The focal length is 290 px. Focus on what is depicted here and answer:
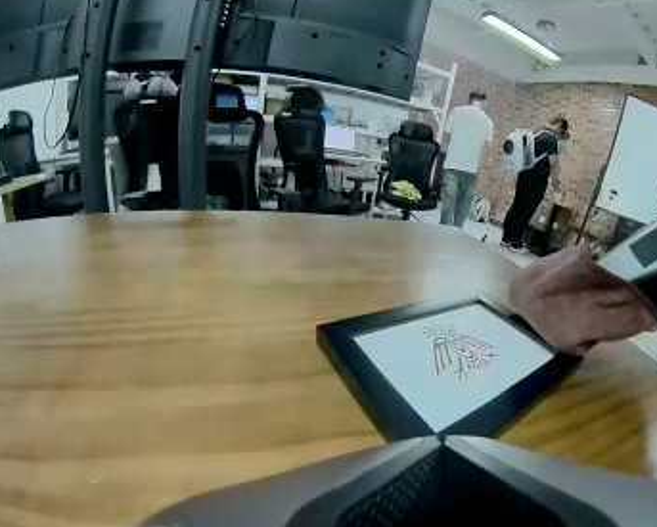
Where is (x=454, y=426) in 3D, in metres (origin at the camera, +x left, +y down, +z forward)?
(-0.057, 0.080, 0.117)

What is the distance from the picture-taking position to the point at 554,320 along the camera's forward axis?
0.500 ft

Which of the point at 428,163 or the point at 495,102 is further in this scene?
the point at 495,102

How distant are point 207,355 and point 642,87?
4.126 m

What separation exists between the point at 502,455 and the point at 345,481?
2.02 inches

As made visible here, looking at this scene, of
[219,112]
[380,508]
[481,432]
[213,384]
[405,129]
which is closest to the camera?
[380,508]

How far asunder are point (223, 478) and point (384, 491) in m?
0.072

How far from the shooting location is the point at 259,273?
0.897 ft

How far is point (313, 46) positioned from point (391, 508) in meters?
0.720

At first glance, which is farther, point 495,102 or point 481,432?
point 495,102

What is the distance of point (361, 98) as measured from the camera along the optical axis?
318.7 cm

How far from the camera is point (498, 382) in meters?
0.132

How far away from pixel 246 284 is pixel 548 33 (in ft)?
14.048

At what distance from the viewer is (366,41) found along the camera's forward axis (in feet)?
1.869

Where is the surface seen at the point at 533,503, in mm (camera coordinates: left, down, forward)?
(-45, 59, 44)

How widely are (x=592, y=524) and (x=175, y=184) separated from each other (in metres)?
1.992

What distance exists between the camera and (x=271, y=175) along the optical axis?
3231 millimetres

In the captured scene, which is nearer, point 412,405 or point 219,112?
point 412,405

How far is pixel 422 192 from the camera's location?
109.31 inches

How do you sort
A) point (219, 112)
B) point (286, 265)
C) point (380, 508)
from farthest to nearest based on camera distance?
point (219, 112), point (286, 265), point (380, 508)

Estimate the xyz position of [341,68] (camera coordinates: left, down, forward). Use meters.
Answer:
(-0.005, -0.418, 0.577)

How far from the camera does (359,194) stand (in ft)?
6.383

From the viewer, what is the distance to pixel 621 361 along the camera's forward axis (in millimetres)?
147
